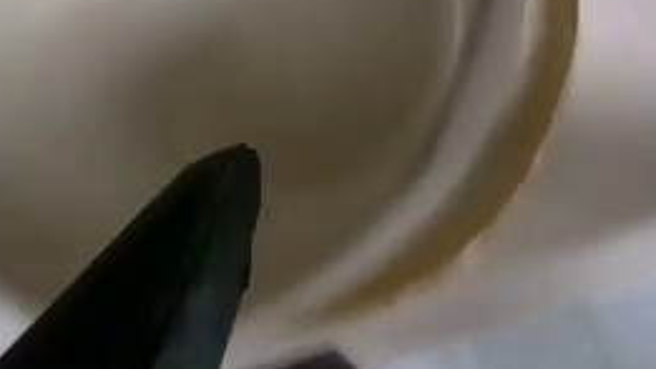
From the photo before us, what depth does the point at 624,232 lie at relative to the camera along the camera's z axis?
18.2cm

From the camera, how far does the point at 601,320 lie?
57.0 cm

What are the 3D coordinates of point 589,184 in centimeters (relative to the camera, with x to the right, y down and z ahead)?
(6.2, 0.0, 18.7)

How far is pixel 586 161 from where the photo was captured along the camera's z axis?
0.19 m

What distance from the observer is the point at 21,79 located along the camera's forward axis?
8.74 inches

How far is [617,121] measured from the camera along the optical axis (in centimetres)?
18.4

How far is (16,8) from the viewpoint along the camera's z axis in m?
0.22

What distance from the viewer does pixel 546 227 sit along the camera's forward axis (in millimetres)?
193

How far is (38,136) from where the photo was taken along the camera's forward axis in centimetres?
22.2

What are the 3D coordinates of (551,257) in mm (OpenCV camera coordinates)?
(54, 18, 192)

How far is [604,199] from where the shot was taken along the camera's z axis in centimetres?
18.5
